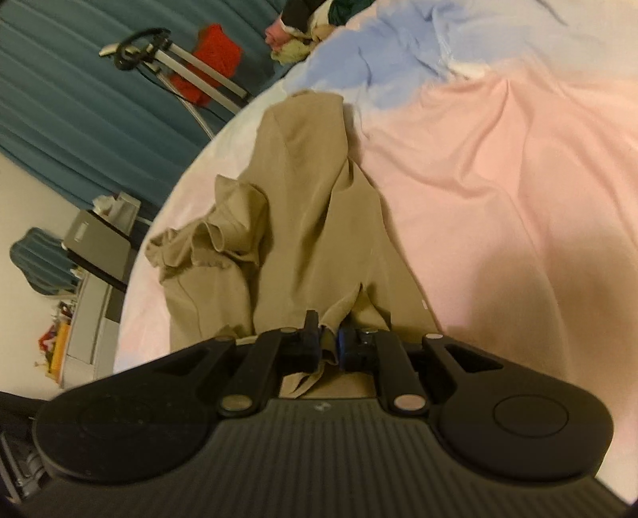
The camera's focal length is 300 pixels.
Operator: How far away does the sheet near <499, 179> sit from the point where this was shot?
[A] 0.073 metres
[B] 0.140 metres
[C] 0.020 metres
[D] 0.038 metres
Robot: [B]
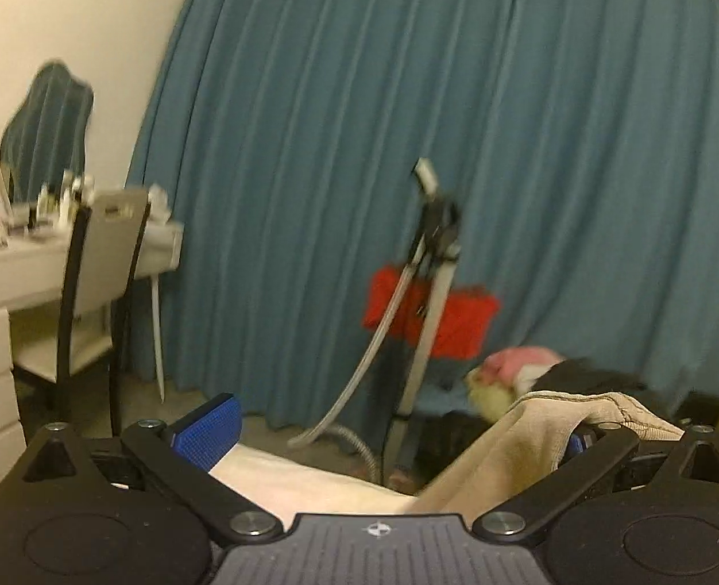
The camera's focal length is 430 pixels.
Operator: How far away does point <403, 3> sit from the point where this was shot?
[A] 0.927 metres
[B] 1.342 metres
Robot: [B]
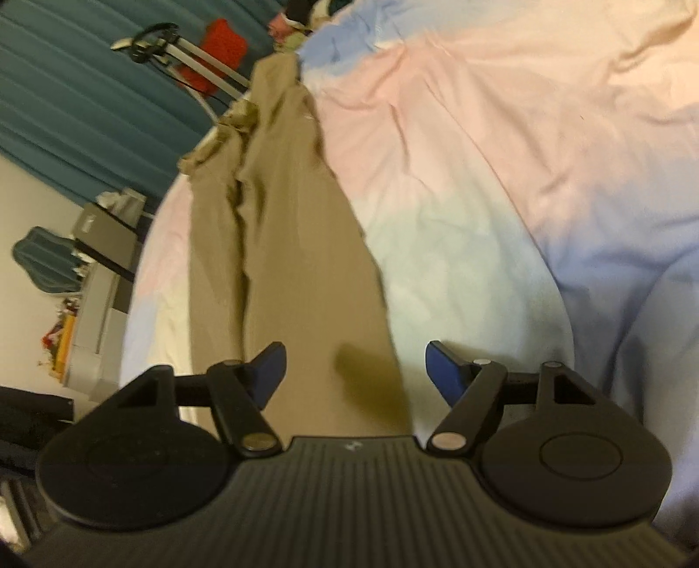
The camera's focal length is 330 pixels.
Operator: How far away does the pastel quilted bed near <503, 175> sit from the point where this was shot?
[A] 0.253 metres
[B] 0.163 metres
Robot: [B]
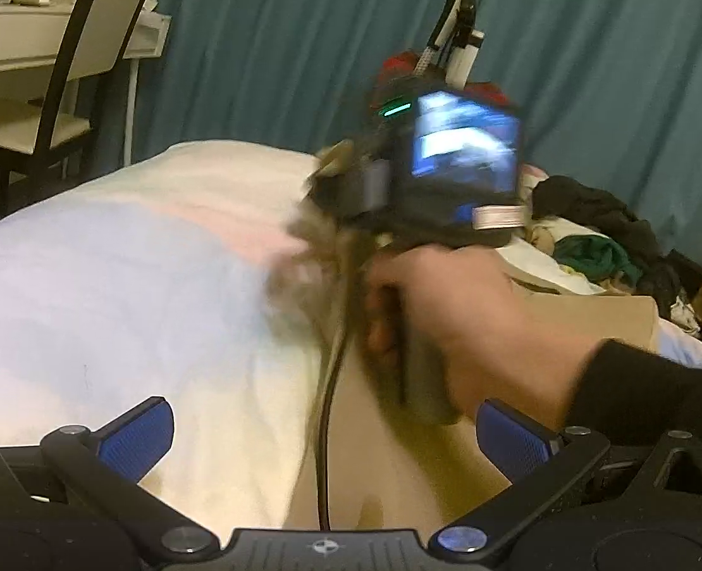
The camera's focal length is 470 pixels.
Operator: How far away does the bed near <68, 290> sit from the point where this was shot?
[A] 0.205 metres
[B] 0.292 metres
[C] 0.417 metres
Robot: [B]
